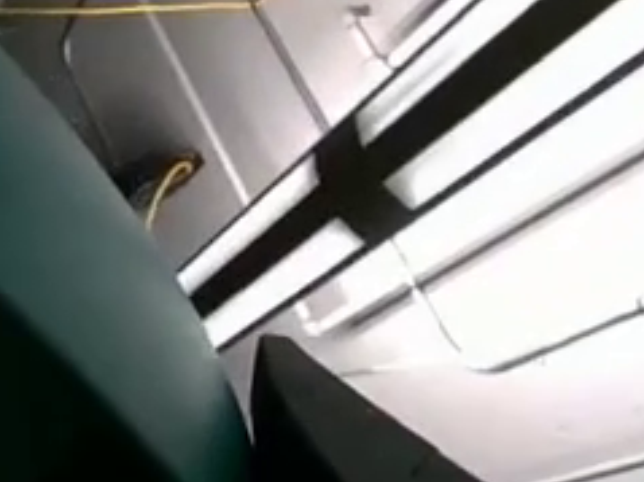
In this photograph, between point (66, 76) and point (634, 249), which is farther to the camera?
point (66, 76)

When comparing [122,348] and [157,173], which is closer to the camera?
[122,348]

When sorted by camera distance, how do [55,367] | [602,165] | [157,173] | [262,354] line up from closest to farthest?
[55,367] < [262,354] < [602,165] < [157,173]

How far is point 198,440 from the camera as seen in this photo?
0.226 ft

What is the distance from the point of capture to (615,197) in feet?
6.601

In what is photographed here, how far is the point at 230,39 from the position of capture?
270.4cm

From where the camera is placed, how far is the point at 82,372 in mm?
61

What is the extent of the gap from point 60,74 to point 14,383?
3246 millimetres

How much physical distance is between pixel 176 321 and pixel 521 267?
2.159m

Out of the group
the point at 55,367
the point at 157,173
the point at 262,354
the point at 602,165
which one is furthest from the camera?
the point at 157,173

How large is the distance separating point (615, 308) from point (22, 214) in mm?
2125

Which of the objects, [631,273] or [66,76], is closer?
[631,273]

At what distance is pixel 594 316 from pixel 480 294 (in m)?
0.263

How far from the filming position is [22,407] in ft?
0.204

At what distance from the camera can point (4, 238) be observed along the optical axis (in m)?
0.059

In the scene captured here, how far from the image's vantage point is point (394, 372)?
2445 millimetres

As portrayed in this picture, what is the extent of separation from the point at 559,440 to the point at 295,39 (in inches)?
50.53

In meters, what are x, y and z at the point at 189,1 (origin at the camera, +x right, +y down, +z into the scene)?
(-0.419, -0.756, 2.721)

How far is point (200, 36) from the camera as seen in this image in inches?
108.77

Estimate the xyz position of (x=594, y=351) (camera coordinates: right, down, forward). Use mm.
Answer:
(586, 246, 2135)

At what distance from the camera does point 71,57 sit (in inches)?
120.68

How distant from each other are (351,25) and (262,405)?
2493mm

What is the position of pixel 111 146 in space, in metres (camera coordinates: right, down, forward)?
(-0.768, -0.345, 3.114)
